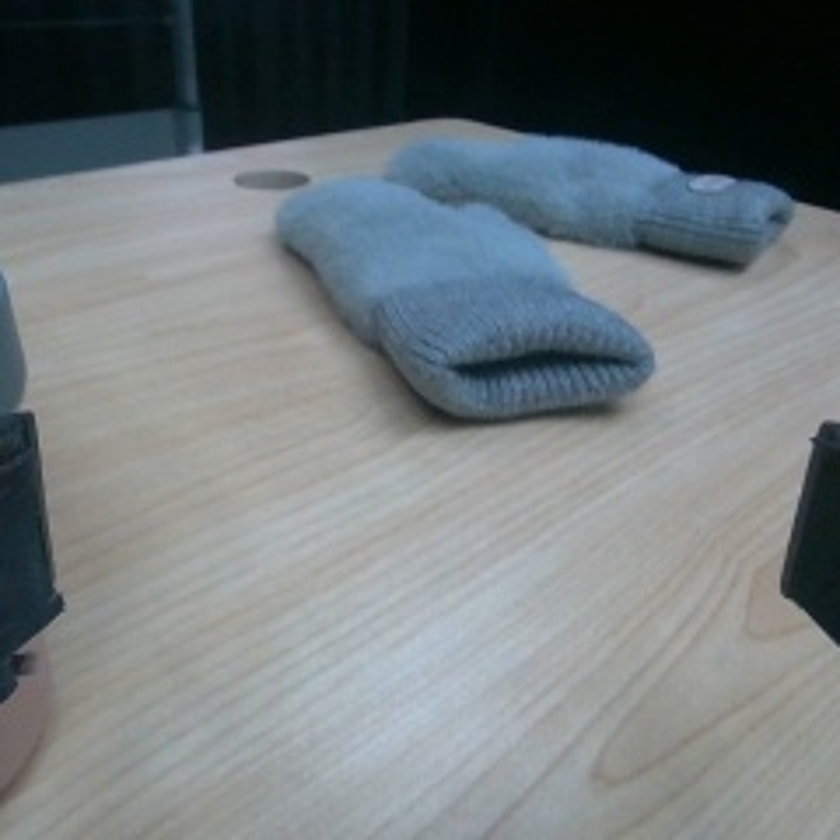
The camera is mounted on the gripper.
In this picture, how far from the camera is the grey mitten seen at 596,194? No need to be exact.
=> ~0.40 m
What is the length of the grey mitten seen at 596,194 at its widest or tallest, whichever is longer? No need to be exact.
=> ~0.21 m
